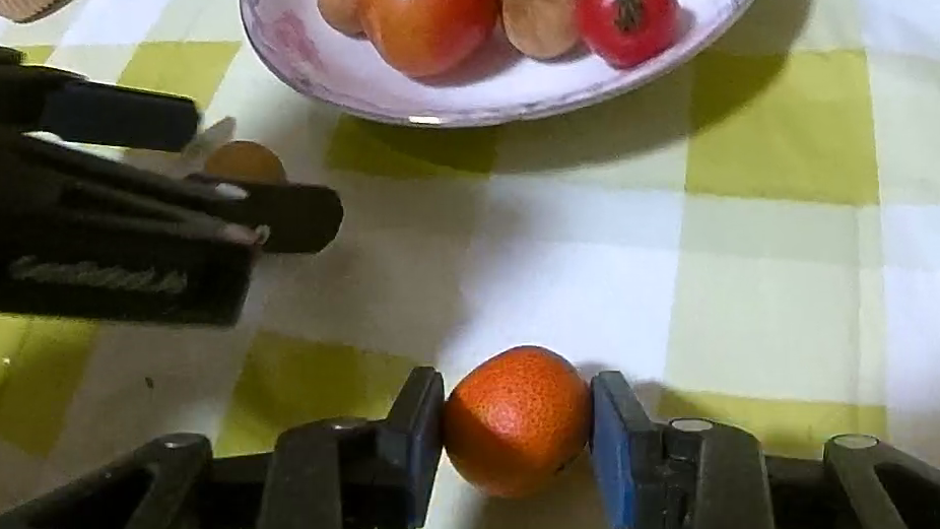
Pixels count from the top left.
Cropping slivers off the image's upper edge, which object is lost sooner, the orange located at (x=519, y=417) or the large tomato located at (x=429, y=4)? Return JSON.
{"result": "the large tomato"}

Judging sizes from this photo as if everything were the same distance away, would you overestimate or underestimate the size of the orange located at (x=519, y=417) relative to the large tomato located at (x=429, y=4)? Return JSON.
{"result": "overestimate"}

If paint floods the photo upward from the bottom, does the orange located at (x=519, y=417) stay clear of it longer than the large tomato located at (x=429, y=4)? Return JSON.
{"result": "no"}

